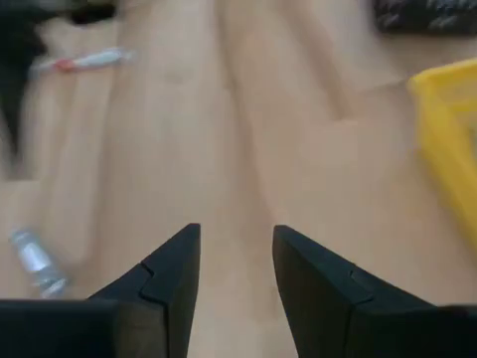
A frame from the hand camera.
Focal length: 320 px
### can you tell me if the toothbrush at (86, 61) is down or up from the sachet at (35, 261) in the picture?
[A] down [B] up
[B]

### Should the toothbrush at (86, 61) be moved right or left so that it lands in the horizontal middle of the photo?
[A] left [B] right
[B]

### Does the sachet at (35, 261) have to be shifted right or left in the frame to come in line with the gripper?
[A] left [B] right
[B]

### To reach the toothbrush at (86, 61), which is stationary, would the sachet at (35, 261) move closer to the camera or farther from the camera?
[A] closer [B] farther
[B]

